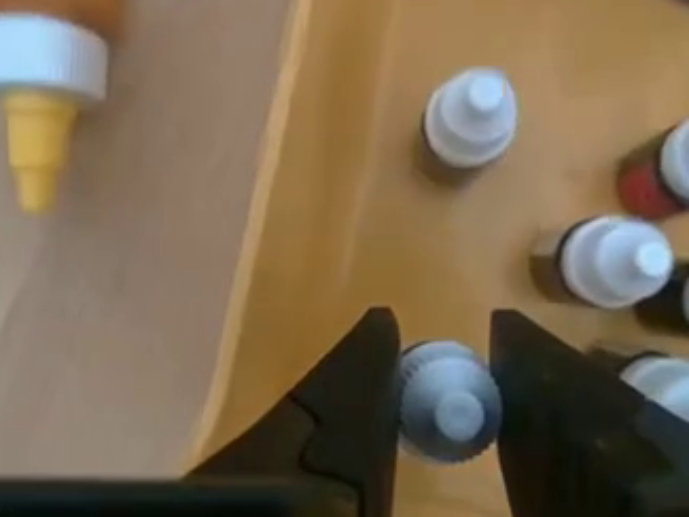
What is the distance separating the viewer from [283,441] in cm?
6.7

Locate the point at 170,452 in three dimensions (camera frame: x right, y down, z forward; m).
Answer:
(-0.041, 0.046, 0.168)

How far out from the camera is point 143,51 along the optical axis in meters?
0.173

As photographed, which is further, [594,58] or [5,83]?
[594,58]

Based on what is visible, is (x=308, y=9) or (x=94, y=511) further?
(x=308, y=9)

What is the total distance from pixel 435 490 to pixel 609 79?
107 millimetres

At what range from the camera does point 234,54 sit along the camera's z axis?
17.3cm

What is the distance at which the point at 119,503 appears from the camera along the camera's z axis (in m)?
0.035

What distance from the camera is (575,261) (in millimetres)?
135

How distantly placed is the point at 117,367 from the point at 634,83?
0.144 metres

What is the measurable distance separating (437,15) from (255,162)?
0.058 metres

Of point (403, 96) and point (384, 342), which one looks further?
point (403, 96)

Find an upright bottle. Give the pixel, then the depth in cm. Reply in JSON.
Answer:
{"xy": [448, 395], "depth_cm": 9.2}

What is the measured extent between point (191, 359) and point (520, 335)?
0.315ft

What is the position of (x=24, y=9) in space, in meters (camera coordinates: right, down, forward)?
(-0.067, -0.052, 0.144)

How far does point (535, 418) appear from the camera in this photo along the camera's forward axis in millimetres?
81

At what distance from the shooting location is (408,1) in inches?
6.61

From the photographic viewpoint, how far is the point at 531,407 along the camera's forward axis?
0.083 metres
